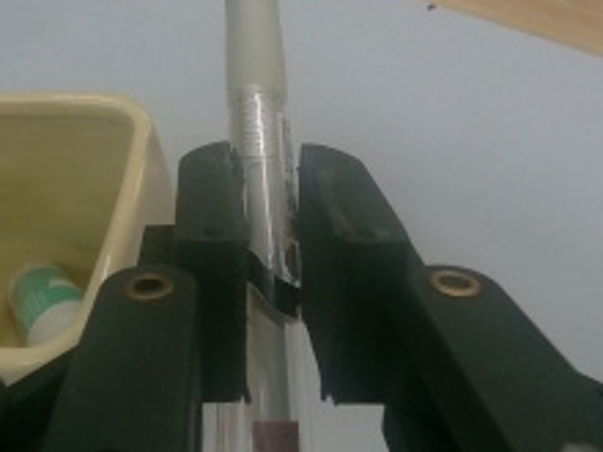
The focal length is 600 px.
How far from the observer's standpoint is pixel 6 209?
0.630 ft

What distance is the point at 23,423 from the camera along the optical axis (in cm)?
6.3

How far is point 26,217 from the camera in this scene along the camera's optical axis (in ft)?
0.644

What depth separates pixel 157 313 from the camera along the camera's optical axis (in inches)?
2.77

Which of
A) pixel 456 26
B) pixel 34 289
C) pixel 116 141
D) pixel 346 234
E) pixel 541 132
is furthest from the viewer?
pixel 456 26

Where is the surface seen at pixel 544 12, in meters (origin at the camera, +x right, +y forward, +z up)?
(0.151, 0.392, 0.135)

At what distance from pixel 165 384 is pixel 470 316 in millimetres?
36

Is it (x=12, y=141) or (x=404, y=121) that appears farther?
(x=404, y=121)

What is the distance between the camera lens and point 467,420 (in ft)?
0.204

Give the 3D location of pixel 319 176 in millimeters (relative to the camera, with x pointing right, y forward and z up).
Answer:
(3, 96, 8)

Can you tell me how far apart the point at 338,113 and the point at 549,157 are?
0.100 m

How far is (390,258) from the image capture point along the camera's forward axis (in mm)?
82

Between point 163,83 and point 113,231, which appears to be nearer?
point 113,231

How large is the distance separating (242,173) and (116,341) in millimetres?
40

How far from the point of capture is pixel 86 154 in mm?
172

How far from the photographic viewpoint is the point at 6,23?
1.173 feet

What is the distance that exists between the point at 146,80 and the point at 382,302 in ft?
0.901

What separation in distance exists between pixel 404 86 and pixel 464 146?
0.162 ft

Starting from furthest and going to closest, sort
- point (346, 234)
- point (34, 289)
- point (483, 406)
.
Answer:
point (34, 289)
point (346, 234)
point (483, 406)

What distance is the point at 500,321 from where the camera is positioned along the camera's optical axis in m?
0.072

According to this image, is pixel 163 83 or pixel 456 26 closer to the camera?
pixel 163 83

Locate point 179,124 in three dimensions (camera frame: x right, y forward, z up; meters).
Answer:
(-0.064, 0.303, 0.053)

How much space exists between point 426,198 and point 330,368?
0.200 m
